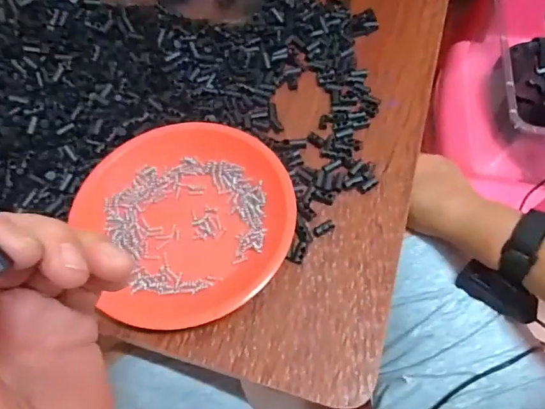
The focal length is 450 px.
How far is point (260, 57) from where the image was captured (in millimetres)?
491

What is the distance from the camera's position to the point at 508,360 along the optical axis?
1.338 ft

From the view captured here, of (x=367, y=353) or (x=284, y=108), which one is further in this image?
(x=284, y=108)

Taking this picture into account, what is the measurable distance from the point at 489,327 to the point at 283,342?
0.206 m

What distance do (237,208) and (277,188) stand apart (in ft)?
0.140

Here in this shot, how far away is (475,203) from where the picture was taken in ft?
1.363

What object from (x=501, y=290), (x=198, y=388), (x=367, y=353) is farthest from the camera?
(x=198, y=388)

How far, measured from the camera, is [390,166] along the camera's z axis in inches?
16.99

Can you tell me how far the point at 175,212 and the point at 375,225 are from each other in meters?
0.183

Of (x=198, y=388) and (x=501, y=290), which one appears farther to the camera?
(x=198, y=388)

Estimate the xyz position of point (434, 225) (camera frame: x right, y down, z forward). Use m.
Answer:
(0.160, 0.020, 0.440)

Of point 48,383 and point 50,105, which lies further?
point 50,105

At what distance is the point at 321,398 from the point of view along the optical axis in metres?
0.335

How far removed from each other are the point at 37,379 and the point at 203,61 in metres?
0.397

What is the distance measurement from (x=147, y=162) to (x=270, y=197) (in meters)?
0.128

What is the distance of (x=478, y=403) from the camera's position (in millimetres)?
401

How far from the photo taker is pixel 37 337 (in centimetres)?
18.0

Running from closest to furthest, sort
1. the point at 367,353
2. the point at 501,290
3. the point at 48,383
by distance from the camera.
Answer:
the point at 48,383, the point at 367,353, the point at 501,290

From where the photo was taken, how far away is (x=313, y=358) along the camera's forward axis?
0.351 m

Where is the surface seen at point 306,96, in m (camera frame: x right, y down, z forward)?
(0.036, -0.114, 0.474)

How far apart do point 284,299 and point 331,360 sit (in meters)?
0.061

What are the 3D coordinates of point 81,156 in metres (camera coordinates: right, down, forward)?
(-0.189, -0.048, 0.442)

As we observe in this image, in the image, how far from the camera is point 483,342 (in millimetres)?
416
